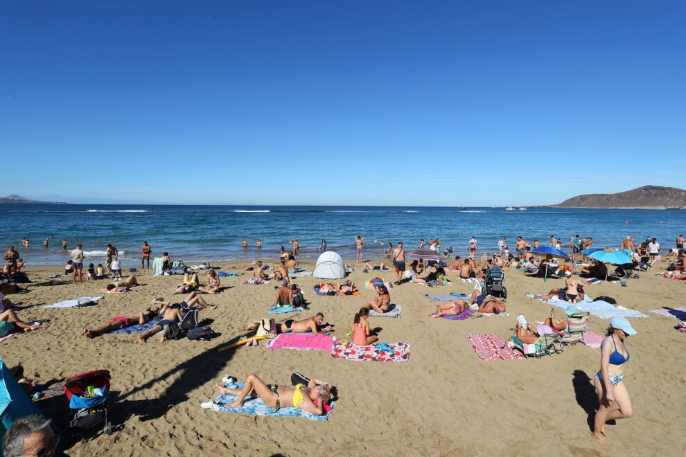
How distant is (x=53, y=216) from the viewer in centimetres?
5944

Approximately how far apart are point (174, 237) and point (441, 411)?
112 feet

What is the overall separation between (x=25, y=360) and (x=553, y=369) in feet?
34.0

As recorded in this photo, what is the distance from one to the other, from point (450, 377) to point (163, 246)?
2789cm

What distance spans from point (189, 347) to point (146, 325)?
214 cm

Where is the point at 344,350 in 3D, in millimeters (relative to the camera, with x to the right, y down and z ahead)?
(23, 2647, 7496)

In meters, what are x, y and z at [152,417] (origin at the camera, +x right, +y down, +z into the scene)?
(-2.80, 2.79, 5.07)

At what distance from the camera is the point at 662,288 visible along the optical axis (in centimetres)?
1307

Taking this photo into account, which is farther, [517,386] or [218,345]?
[218,345]

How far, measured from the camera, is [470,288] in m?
13.4

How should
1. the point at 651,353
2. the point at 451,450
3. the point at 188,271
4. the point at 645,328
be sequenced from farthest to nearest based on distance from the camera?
1. the point at 188,271
2. the point at 645,328
3. the point at 651,353
4. the point at 451,450

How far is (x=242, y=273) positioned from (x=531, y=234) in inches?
1635

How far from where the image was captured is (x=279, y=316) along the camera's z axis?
10070 millimetres

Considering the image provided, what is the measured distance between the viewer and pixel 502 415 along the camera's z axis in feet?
17.5

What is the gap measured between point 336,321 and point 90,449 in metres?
5.96

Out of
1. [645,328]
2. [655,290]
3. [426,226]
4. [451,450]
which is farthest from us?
[426,226]

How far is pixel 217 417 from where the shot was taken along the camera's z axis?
5.16 m

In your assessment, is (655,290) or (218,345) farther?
(655,290)

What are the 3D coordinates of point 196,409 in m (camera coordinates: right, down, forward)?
(-2.27, 2.80, 5.32)

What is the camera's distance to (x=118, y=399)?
554 centimetres

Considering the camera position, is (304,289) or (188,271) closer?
(304,289)

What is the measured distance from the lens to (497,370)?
21.9 ft

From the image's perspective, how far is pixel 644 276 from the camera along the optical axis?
1530cm
